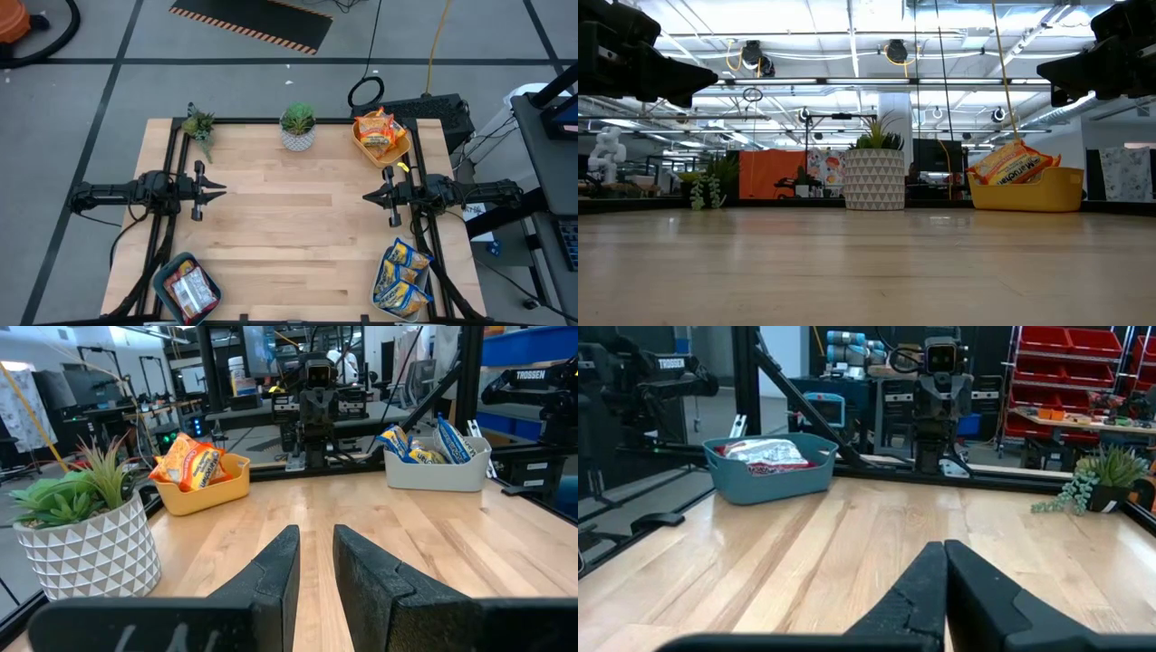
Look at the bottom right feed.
Which is more close to camera, the teal bin at x=771, y=473 or the spot at pixel x=1125, y=604? Format: JSON
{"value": "spot at pixel x=1125, y=604"}
If I'm looking through this camera, how far away is the spot at pixel x=1020, y=383? I need it in mm. Format: JSON
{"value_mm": 3575}
Is the spot at pixel x=1108, y=614 or the spot at pixel x=1082, y=386 the nearer one? Format: JSON
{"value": "spot at pixel x=1108, y=614"}
Based on this photo, what's the distance between the teal bin at x=771, y=473 and the spot at pixel x=1108, y=614? I need it in mm. Format: JSON
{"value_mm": 488}
Can you tell how far the spot at pixel x=1020, y=491 is from the camera? I need it in mm. Format: JSON
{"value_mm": 724}
What is the depth value of the spot at pixel x=1017, y=560? I need it in mm. Format: JSON
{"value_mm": 472}
Checking: how far is the spot at pixel x=873, y=544 from my camera right now? I need it in mm. Format: JSON
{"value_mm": 506}
